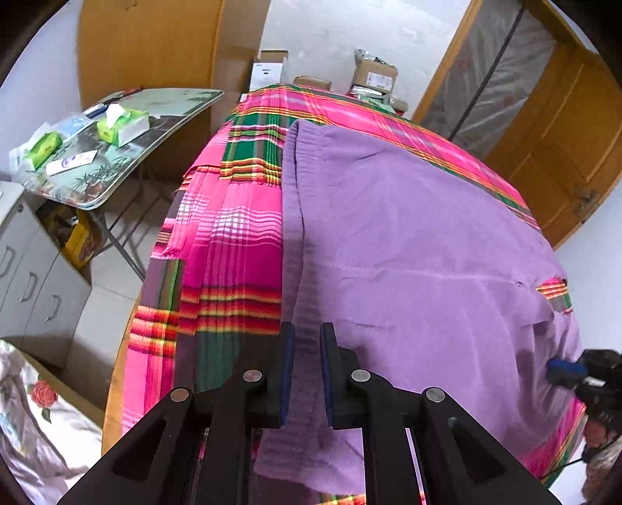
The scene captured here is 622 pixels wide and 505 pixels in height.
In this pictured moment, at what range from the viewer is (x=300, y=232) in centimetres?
17.4

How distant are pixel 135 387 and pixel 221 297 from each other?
0.08 meters

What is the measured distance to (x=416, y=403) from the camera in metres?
0.07

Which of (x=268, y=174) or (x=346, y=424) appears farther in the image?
(x=268, y=174)

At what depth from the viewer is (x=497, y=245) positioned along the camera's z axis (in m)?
0.25

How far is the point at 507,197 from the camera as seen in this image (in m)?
0.43

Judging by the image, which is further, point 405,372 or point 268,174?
point 268,174

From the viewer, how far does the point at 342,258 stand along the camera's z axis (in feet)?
0.55

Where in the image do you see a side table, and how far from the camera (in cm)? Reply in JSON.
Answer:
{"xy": [163, 113], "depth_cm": 46.6}

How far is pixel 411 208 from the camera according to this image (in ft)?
0.73

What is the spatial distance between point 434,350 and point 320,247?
4.37 inches

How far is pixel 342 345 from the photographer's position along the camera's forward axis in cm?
13.3

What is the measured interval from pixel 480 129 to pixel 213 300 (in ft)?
6.68

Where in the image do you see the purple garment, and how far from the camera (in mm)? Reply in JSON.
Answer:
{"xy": [408, 241], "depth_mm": 196}

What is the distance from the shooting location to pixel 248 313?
13.8cm

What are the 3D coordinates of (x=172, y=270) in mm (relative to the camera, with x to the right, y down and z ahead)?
(-91, 2, 141)

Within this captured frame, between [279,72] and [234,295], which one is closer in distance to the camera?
[234,295]

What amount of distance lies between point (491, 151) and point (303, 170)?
2.05 meters

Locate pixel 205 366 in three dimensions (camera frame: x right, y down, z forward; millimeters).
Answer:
(-58, 55, 116)
